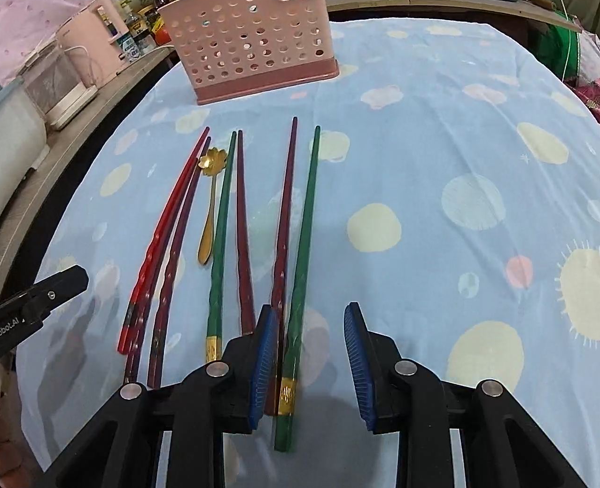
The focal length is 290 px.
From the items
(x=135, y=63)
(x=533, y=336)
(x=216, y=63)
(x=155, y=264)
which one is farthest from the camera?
(x=135, y=63)

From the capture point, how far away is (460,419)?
63mm

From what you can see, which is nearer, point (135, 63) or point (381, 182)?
point (381, 182)

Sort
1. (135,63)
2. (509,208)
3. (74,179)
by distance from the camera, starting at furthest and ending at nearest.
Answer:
1. (135,63)
2. (74,179)
3. (509,208)

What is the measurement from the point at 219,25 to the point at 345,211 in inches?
10.01

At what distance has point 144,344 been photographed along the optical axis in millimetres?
171

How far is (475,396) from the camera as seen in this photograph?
0.205ft

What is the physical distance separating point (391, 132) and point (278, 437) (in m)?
0.226

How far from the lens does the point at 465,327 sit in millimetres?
130

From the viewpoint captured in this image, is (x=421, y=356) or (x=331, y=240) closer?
(x=421, y=356)

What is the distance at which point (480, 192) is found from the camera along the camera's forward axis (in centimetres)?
16.8

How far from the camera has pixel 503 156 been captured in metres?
0.177

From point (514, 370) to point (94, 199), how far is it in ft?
1.394

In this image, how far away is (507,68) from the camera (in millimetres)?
248

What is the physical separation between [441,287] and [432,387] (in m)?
0.090

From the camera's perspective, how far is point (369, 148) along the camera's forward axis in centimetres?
21.3

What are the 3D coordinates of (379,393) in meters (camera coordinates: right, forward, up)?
(0.022, 0.070, -0.041)

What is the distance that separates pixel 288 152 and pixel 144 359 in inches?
7.62

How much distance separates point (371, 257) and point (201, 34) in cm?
30.2

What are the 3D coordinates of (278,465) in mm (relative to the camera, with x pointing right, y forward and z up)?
(-12, 116, -112)

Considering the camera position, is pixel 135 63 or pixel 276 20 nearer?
pixel 276 20

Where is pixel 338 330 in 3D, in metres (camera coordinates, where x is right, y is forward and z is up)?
(0.020, 0.149, -0.046)

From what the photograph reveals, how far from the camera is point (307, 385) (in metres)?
0.137
